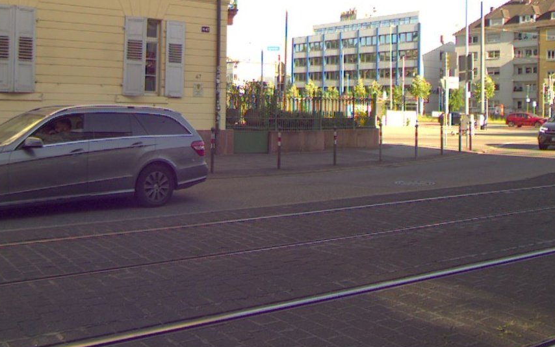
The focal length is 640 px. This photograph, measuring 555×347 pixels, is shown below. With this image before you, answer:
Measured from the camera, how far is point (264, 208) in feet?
29.3

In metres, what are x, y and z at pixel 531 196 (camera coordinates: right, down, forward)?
(3.93, 0.31, 10.54)

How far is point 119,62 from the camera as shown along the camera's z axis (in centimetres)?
1649

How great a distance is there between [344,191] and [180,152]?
3014 mm

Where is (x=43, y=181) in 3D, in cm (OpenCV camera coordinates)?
(-316, 12, 845)

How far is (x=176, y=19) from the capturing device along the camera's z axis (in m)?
17.3

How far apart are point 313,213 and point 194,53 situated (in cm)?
1061

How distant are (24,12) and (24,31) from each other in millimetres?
451

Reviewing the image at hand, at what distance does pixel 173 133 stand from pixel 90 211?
1813 mm

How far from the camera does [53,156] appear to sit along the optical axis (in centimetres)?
852

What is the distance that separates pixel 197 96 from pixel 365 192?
8.70m

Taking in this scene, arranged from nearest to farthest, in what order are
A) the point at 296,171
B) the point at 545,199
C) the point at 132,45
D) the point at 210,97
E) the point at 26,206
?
the point at 26,206
the point at 545,199
the point at 296,171
the point at 132,45
the point at 210,97

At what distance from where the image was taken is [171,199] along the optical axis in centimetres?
1002

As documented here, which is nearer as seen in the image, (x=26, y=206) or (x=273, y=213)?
(x=273, y=213)

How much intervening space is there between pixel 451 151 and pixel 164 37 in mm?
9824

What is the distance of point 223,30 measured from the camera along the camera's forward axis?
18.4m

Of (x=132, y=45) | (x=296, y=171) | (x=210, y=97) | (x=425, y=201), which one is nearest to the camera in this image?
(x=425, y=201)

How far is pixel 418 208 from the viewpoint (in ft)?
30.2

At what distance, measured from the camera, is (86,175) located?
8891 millimetres

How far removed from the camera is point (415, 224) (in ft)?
26.0

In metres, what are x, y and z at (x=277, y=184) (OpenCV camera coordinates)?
(-0.02, 0.19, 12.03)

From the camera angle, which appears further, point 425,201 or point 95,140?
point 425,201

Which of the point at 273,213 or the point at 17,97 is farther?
the point at 17,97
